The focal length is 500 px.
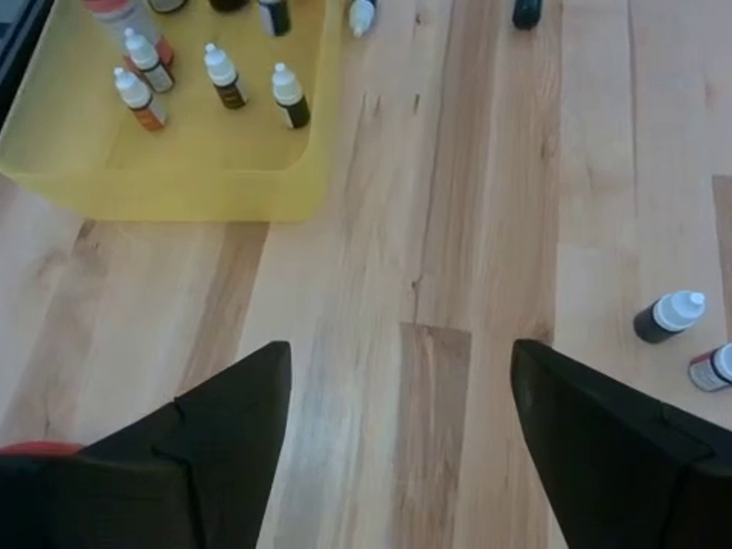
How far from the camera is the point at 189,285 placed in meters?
0.302

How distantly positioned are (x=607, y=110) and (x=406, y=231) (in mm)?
154

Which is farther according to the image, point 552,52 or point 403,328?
point 552,52

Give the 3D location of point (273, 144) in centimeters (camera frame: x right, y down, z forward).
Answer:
(-6.3, -8.9, 33.6)

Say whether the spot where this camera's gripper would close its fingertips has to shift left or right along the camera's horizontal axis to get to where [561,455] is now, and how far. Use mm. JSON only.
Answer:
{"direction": "right", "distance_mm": 25}

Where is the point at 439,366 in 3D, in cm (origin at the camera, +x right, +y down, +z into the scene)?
(4.0, 5.0, 26.7)

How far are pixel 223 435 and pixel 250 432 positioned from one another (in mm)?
12

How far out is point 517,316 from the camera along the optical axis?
0.274m

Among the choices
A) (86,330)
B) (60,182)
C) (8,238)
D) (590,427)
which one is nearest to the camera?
(590,427)

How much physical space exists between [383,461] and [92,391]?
173 millimetres

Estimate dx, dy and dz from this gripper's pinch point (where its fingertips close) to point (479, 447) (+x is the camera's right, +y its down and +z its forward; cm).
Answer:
(4.9, 6.8, 14.0)

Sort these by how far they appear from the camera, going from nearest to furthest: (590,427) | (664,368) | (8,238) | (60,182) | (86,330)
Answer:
1. (590,427)
2. (664,368)
3. (60,182)
4. (86,330)
5. (8,238)

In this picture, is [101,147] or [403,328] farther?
[101,147]

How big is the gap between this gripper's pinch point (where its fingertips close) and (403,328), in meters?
0.169

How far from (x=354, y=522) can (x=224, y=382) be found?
0.630 ft

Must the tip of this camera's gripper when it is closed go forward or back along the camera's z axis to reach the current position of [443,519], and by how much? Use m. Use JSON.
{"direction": "forward", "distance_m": 0.130}

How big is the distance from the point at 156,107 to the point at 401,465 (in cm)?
28.4

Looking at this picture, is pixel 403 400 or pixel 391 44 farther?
pixel 391 44

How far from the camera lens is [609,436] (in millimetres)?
71

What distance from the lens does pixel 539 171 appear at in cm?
30.6

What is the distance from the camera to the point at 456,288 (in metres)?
0.283

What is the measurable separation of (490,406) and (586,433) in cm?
18.8

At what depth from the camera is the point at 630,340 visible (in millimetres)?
262

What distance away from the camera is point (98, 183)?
276 millimetres

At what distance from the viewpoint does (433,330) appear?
0.276 m

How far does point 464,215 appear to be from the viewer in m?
0.300

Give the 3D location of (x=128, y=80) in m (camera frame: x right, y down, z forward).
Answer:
(-0.155, -0.127, 0.320)
